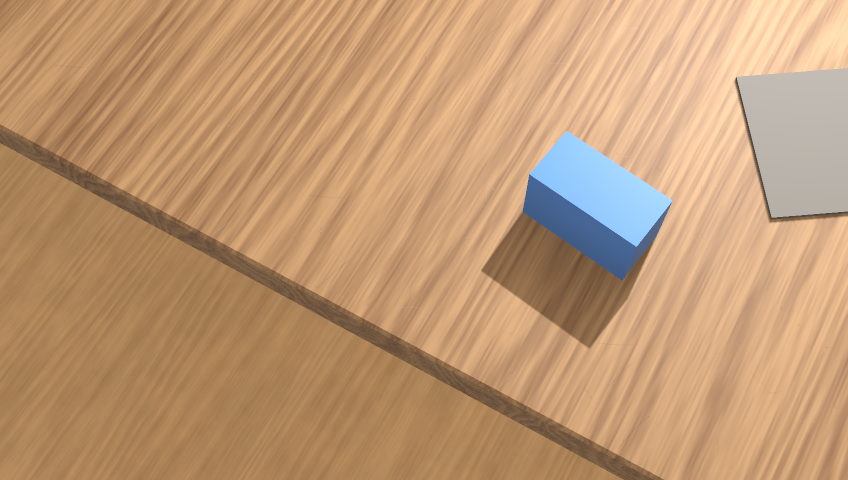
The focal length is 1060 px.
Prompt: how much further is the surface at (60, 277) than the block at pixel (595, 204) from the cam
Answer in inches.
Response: The depth offset of the surface at (60, 277) relative to the block at pixel (595, 204) is 27.6 inches.

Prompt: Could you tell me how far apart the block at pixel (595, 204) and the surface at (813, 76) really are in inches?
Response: The distance of the block at pixel (595, 204) from the surface at (813, 76) is about 6.9 inches.

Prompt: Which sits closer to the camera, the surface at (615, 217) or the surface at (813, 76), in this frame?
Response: Between the surface at (615, 217) and the surface at (813, 76), the lens is nearest to the surface at (615, 217).

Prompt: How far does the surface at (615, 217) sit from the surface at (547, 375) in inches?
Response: A string stretched from the surface at (547, 375) to the surface at (615, 217) would measure 3.4 inches.

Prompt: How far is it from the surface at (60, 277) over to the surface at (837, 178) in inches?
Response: Measured in 3D, the distance from the surface at (60, 277) to the surface at (837, 178) is 36.3 inches.

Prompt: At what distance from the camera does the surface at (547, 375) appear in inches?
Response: The distance between the camera and the surface at (547, 375) comes out to 21.2 inches.

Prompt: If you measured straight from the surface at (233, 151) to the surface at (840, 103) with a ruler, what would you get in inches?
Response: Between the surface at (233, 151) and the surface at (840, 103), the distance is 13.5 inches.

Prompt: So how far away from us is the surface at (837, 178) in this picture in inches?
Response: The distance between the lens and the surface at (837, 178) is 22.9 inches.

